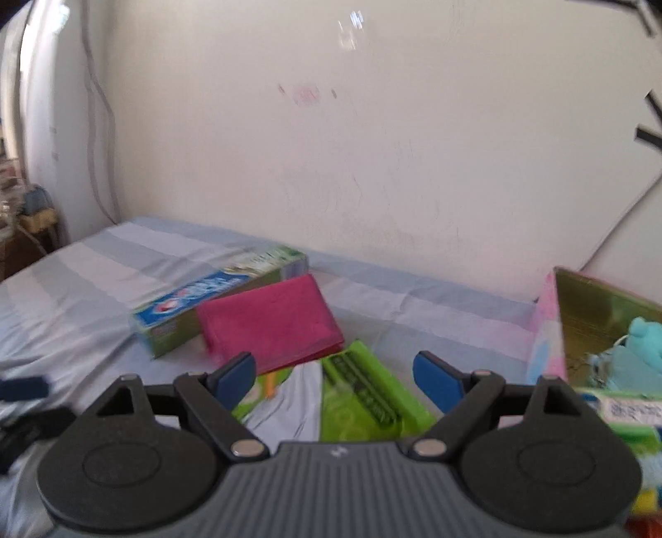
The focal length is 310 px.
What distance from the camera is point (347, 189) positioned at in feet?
1.197

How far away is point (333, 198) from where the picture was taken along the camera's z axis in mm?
377

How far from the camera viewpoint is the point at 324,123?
0.334 meters

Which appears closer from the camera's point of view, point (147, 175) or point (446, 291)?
point (446, 291)

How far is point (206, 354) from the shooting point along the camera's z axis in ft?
0.733

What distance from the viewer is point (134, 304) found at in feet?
0.901

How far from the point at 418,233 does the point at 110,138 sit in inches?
26.42

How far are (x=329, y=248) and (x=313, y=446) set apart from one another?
14.34 inches

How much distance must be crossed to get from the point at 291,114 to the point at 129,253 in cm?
30.3

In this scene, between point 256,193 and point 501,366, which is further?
point 256,193

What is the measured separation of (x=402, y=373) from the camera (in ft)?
0.726

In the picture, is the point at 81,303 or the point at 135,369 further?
the point at 81,303

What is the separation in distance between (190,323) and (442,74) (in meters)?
0.346

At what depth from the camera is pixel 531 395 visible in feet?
0.244

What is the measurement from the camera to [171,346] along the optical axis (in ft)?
0.728

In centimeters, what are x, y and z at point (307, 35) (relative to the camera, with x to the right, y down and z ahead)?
(-3.9, -30.6, 28.2)

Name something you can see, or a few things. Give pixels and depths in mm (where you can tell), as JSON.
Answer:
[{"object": "pink cloth", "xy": [269, 325], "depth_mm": 213}, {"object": "pink cardboard box", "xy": [550, 327]}, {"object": "green packet", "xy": [364, 397], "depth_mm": 174}, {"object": "teal soft toy", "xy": [637, 352]}]

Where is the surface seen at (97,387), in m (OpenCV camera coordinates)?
(-0.189, 0.078, 0.176)
